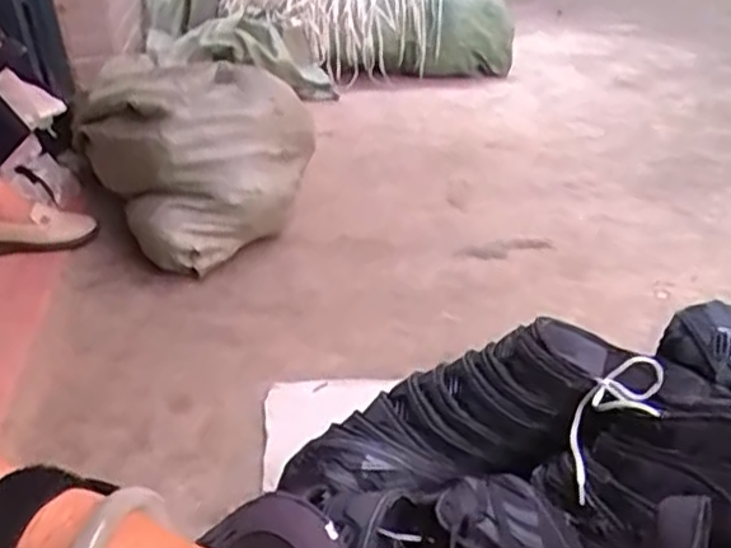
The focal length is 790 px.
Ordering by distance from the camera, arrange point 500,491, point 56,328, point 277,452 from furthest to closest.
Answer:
point 56,328, point 277,452, point 500,491

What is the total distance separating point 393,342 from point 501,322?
0.642ft

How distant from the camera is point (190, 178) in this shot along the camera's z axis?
1452 millimetres

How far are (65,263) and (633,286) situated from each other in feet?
3.626

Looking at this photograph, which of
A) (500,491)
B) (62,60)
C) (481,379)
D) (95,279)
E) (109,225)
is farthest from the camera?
(62,60)

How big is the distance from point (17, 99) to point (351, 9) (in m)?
1.417

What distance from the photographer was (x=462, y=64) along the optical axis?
2.789 meters

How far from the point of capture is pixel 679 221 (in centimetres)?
166.6

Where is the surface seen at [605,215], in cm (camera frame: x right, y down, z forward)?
(52.7, -12.8, 171.2)

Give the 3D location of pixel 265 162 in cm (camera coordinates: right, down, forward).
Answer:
(-19.0, -21.2, 149.3)

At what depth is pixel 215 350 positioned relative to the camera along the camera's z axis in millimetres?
1302

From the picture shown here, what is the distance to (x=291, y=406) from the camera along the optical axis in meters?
1.134

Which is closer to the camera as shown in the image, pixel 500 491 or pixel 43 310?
pixel 500 491

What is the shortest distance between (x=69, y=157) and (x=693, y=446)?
1547mm

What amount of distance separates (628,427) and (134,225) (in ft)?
3.550

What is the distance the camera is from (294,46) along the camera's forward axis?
8.560ft

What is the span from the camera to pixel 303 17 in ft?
8.437

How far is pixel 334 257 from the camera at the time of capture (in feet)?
5.334

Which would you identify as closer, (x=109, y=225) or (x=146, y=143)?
(x=146, y=143)

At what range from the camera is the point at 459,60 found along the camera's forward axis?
281.6 cm

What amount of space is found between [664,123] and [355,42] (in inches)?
42.32

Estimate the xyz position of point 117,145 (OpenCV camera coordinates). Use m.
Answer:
(-0.462, -0.239, 1.473)

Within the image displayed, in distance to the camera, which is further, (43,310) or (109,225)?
(109,225)
